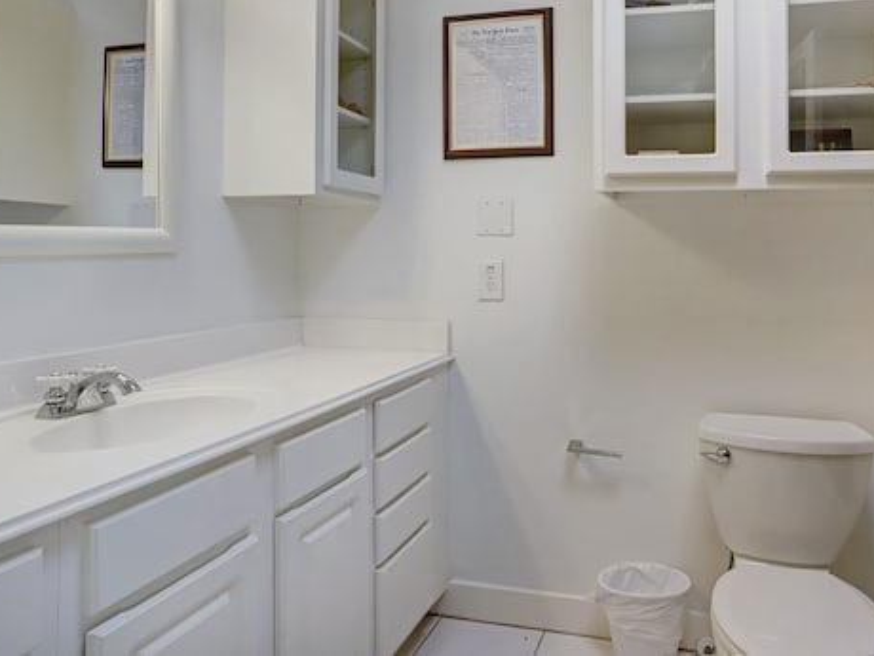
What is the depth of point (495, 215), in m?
2.354
